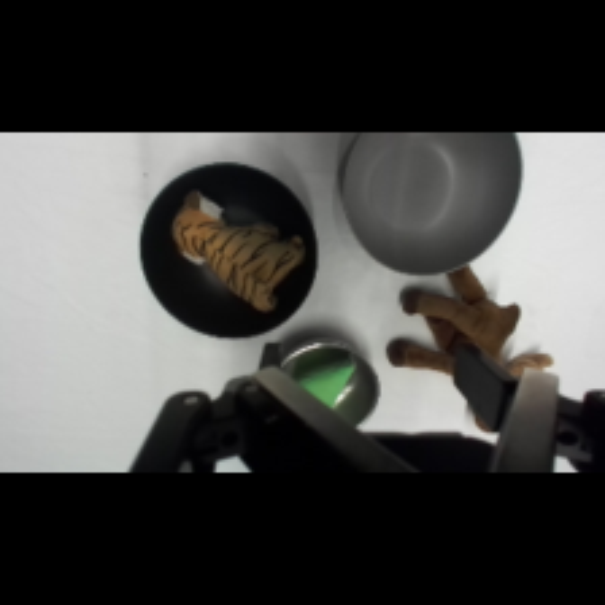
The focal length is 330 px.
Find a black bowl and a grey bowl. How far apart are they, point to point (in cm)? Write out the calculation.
Black bowl: at (193, 301), depth: about 36.7 cm
Grey bowl: at (430, 195), depth: about 37.4 cm
Difference in the image plane: about 29.6 cm
Depth difference = 37.4 - 36.7 = 0.7 cm
Straight-line distance = sqrt(difference in the image plane^2 + depth difference^2) = sqrt(29.6^2 + 0.7^2) = 29.6 cm
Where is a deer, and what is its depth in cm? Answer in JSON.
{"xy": [465, 325], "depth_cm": 36.7}
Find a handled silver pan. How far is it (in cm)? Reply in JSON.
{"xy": [325, 379], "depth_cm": 35.9}
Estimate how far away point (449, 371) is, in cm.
39.4
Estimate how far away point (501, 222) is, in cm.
33.8
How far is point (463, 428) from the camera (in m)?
0.48
